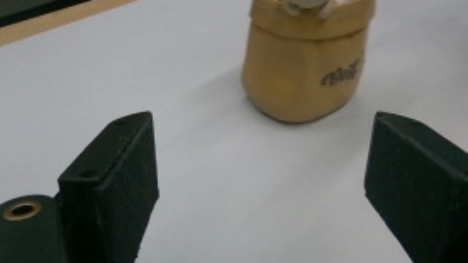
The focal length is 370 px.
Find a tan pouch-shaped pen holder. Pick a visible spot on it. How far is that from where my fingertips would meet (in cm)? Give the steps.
Where the fingertips would meet: at (253, 140), depth: about 10.8 cm
Tan pouch-shaped pen holder: at (306, 50), depth: about 21.7 cm
Ahead = object depth - fingertip depth = 21.7 - 10.8 = 10.9 cm
Right of the fingertips: about 3.6 cm
Down from the fingertips: about -5.8 cm
Distance = sqrt(ahead^2 + right^2 + down^2) = sqrt(10.9^2 + 3.6^2 + (-5.8)^2) = 12.9 cm
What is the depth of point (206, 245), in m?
0.184
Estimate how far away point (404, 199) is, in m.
0.083
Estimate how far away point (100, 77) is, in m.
0.306
